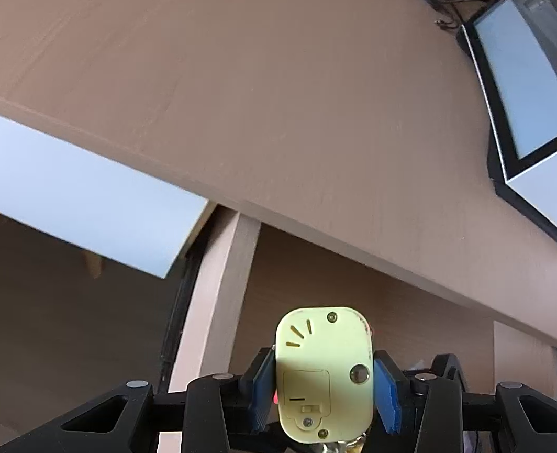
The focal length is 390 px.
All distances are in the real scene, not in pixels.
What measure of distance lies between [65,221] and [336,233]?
0.211 metres

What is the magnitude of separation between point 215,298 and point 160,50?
0.570ft

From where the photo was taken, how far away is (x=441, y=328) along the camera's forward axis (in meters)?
0.393

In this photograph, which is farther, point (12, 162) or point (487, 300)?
point (487, 300)

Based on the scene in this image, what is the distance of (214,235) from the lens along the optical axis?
26.6 centimetres

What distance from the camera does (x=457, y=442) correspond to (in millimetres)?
63

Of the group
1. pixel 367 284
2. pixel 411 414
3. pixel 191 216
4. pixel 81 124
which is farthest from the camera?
pixel 367 284

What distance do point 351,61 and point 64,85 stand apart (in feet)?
0.812

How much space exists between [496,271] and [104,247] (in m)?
0.343

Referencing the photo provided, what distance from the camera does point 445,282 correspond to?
0.927 ft

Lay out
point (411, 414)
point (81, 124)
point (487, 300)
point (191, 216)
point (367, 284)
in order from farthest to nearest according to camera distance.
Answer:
point (367, 284) → point (487, 300) → point (191, 216) → point (81, 124) → point (411, 414)

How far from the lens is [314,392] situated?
12.8 cm

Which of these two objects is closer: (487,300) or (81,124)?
(81,124)

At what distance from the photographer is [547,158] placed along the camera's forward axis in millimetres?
299

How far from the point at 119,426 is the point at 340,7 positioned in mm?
429

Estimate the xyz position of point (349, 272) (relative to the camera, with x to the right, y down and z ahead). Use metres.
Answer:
(0.066, 0.042, 0.368)

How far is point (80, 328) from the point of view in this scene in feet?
2.512

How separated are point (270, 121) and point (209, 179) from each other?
69 mm

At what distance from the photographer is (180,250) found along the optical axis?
0.947 ft

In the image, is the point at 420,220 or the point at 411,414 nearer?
the point at 411,414

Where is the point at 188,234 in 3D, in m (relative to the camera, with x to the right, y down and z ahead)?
(-0.061, 0.005, 0.266)

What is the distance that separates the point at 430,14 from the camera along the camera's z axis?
49.5cm

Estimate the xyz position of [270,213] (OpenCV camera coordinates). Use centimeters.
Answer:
(-0.5, -0.8, 24.1)
